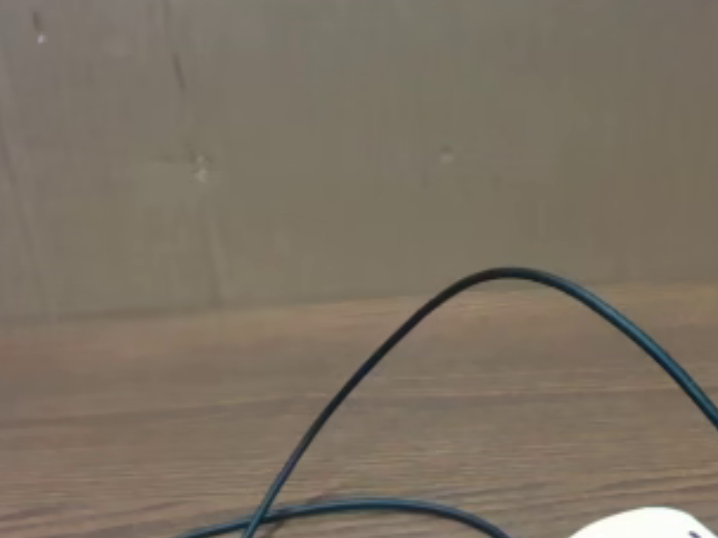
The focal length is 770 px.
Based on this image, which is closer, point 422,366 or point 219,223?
point 422,366

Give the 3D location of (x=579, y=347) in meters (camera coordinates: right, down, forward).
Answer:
(0.156, 0.055, 0.529)

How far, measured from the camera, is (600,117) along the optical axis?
581mm

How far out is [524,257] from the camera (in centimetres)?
62.5

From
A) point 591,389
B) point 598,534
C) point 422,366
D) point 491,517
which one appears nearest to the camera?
point 598,534

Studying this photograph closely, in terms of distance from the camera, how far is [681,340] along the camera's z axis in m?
0.525

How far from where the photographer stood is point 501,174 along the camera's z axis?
1.980 feet

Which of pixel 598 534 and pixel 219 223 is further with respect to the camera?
pixel 219 223

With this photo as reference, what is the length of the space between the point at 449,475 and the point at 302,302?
27.6 centimetres

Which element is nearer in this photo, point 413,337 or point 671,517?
point 671,517

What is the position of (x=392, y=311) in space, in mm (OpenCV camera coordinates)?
(28, 35, 618)

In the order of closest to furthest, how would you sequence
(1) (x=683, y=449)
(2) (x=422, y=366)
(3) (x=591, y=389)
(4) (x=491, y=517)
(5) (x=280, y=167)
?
(4) (x=491, y=517)
(1) (x=683, y=449)
(3) (x=591, y=389)
(2) (x=422, y=366)
(5) (x=280, y=167)

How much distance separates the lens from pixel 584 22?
56.0cm

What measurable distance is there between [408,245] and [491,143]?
10.5 cm

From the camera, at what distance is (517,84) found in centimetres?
57.9

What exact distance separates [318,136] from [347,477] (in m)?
0.287

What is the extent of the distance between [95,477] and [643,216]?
0.440 m

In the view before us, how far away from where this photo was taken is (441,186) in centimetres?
61.1

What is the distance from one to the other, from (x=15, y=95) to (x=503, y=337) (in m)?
0.414

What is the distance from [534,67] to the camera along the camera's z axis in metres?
0.573

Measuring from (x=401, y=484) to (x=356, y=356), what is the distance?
0.157 m

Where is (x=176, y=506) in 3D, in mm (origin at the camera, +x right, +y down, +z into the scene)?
(-96, 127, 413)

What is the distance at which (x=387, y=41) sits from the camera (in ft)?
1.899
